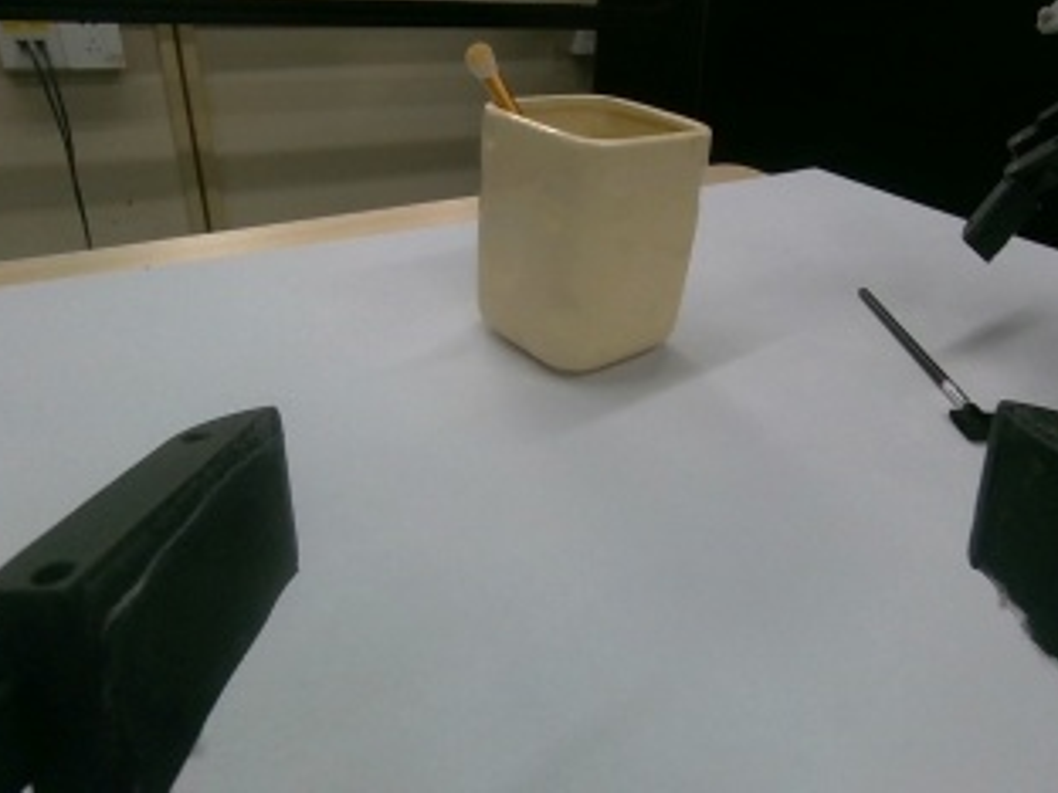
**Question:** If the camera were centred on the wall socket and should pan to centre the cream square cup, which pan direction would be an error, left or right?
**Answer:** left

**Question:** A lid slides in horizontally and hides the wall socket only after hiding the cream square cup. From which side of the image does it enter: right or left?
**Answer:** right

